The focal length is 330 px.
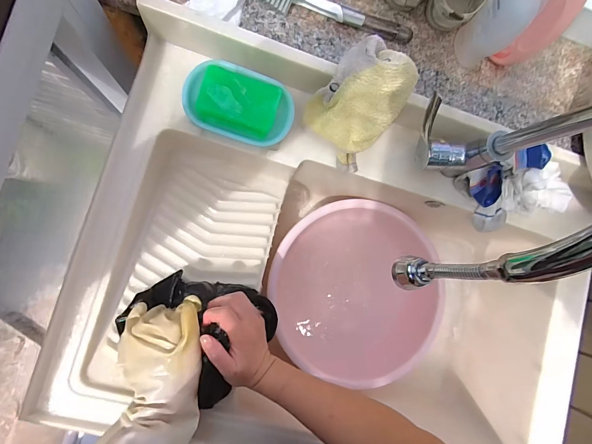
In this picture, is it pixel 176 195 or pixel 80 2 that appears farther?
pixel 176 195

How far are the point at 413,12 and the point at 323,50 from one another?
0.588 ft

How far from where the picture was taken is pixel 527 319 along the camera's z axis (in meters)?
0.614

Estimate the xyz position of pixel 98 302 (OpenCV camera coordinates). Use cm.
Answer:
(-26.0, 10.6, 43.7)

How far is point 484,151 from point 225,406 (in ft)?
1.639

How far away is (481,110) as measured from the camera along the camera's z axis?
0.507m

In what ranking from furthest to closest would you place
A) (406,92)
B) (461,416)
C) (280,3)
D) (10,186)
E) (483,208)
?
(10,186)
(461,416)
(483,208)
(280,3)
(406,92)

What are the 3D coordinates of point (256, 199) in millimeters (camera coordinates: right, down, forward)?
(-68, -38, 566)

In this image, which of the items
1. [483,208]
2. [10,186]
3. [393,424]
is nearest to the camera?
[393,424]

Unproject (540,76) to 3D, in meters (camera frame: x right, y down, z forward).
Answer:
(0.406, -0.242, 0.553)

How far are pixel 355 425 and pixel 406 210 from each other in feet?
1.533

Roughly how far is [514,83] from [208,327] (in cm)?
60.2

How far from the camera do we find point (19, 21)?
324 millimetres

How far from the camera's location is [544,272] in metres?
0.257

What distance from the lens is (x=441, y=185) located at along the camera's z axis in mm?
538

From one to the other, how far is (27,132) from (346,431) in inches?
58.57

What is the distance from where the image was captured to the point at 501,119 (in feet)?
1.688

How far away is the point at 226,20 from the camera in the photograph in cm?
44.8

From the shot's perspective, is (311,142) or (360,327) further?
(360,327)

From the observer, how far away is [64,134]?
136.0 cm

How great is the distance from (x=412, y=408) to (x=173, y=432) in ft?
1.702

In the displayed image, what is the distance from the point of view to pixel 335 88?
42.8 cm
